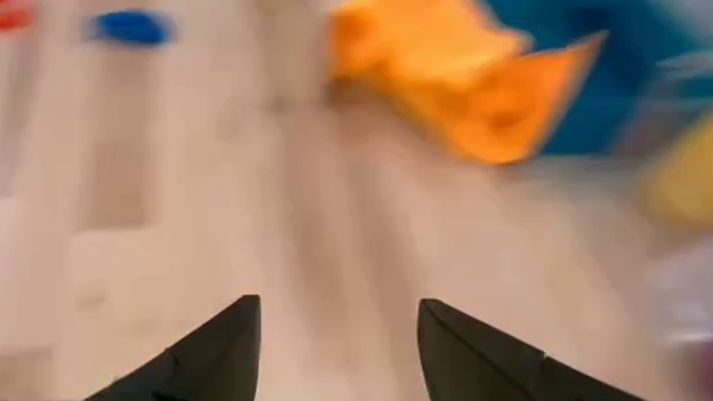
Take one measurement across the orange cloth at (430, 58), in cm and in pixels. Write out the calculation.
Physical size ≈ 19.2 cm
Edges: (331, 23), (564, 106)
Size in pixels = √((564 - 331)² + (106 - 23)²) = 247 px
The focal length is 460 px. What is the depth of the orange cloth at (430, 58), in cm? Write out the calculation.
Distance = focal length × physical size / size in pixels = 460 × 19.2 / 247 = 35.8 cm
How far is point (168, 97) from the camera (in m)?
0.358
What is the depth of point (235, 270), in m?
0.286
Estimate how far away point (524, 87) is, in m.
0.361
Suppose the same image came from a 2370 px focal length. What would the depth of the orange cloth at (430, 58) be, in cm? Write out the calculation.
Distance = focal length × physical size / size in pixels = 2370 × 19.2 / 247 = 184.2 cm
